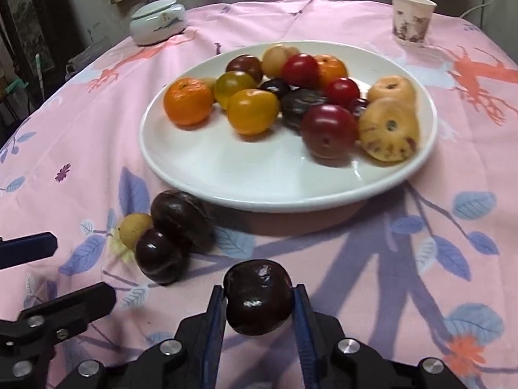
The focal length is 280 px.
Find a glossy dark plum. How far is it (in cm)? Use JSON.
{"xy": [161, 255], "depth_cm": 15.0}
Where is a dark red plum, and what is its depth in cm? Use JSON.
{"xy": [329, 131], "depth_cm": 17.8}
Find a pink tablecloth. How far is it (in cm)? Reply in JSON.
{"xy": [494, 198], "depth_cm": 15.9}
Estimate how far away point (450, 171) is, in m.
0.183
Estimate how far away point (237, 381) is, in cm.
13.0
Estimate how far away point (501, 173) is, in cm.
17.0
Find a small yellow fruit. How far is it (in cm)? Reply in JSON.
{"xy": [135, 230], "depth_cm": 17.1}
